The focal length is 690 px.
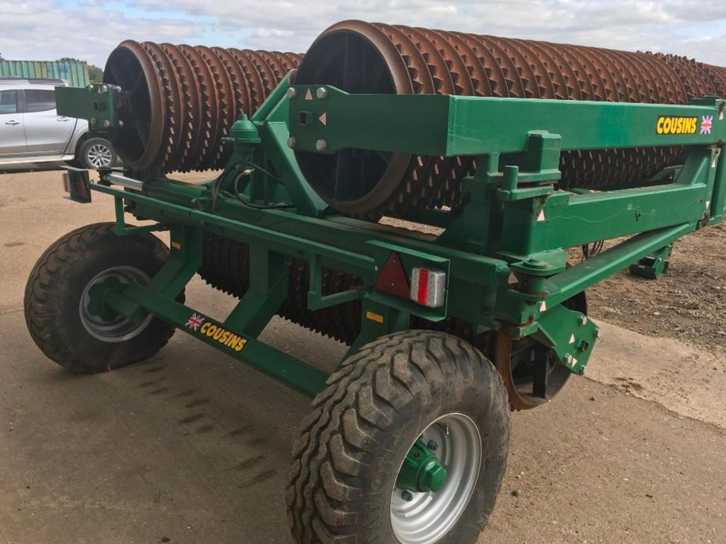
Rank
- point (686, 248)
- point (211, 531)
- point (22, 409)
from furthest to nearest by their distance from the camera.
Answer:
point (686, 248), point (22, 409), point (211, 531)

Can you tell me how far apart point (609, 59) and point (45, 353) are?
11.4 ft

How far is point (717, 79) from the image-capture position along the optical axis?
168 inches

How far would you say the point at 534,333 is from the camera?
272 centimetres

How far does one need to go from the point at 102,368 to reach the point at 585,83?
306cm

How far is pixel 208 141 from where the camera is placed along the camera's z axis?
12.5ft

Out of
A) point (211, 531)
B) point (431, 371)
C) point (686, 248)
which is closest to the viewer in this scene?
point (431, 371)

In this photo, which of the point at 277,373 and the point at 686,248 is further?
the point at 686,248

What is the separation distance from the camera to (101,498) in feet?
9.48

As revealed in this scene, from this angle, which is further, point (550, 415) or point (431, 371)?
point (550, 415)

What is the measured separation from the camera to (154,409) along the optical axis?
12.0 feet

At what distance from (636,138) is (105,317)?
299 centimetres

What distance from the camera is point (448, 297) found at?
2520 millimetres

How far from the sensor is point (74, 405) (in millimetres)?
3668

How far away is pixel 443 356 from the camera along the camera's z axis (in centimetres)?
227

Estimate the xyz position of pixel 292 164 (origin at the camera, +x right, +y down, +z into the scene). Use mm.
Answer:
(-322, -498, 3167)

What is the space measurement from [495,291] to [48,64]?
25.9 metres

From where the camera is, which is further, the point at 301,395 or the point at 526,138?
the point at 301,395

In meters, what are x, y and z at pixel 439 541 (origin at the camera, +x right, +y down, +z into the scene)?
(0.27, 0.96, 2.46)

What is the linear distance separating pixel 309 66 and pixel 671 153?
2176mm

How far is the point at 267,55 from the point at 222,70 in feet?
1.58

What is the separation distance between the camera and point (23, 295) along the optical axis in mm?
5447

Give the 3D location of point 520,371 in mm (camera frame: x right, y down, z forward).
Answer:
(758, 479, 3325)
